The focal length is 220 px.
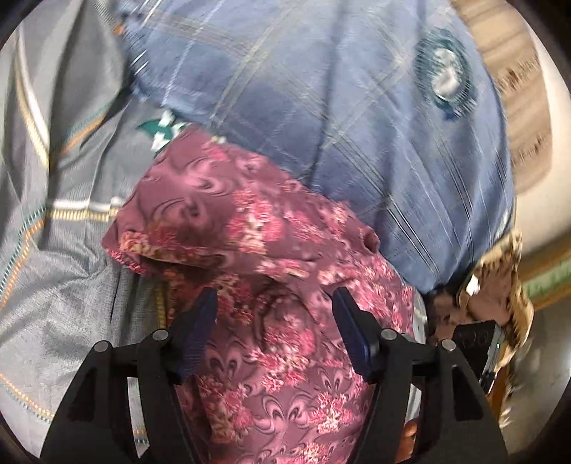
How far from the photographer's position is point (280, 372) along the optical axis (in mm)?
176

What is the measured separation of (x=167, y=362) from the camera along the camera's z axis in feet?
0.20

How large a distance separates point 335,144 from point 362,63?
125 mm

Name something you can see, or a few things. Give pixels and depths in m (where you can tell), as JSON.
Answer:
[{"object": "blue plaid pillow", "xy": [338, 107], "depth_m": 0.241}, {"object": "floral maroon garment", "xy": [271, 250]}]

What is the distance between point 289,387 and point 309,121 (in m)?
0.31

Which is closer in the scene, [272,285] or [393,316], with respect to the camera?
[272,285]

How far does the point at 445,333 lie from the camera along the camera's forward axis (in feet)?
1.35

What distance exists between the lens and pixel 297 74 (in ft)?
0.69

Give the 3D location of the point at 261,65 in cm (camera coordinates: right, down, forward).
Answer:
(-1.7, -19.7, 20.1)

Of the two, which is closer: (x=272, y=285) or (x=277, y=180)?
(x=272, y=285)

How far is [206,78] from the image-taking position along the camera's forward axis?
0.676ft

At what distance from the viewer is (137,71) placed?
17.2 cm

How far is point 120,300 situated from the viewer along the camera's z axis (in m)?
0.12

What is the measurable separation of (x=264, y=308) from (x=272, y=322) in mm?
16

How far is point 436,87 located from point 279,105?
0.25m

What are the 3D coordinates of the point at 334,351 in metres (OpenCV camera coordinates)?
(0.071, 0.140, 0.227)

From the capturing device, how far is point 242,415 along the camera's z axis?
0.13 m

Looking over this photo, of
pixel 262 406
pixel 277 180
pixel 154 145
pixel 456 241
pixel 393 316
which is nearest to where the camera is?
pixel 262 406
